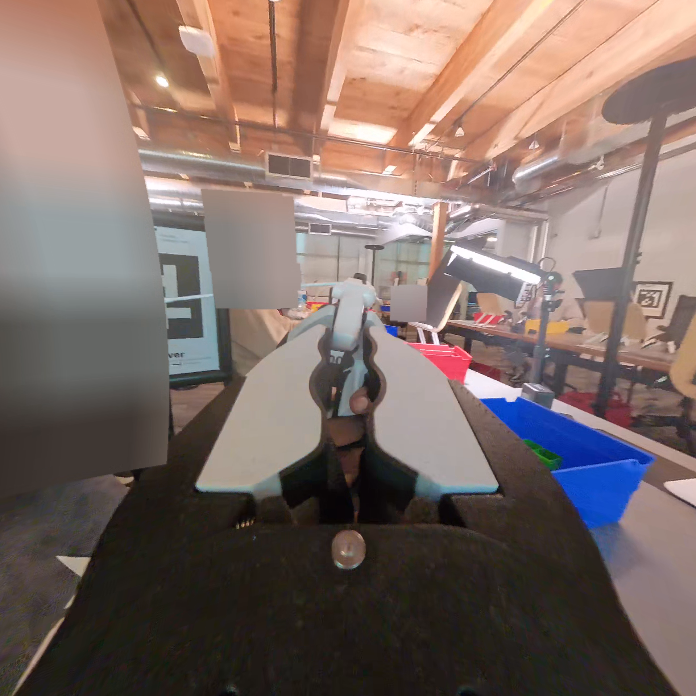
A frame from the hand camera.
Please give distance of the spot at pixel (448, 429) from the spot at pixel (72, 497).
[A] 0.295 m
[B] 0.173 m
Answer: A
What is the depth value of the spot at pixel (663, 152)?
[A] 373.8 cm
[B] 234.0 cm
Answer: A
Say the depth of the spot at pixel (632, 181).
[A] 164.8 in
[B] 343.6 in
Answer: A
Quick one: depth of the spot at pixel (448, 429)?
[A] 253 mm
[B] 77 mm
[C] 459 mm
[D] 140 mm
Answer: B
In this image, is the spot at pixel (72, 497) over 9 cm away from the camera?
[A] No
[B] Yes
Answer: B
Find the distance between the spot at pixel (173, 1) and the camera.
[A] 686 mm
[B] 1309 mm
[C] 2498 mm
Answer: C
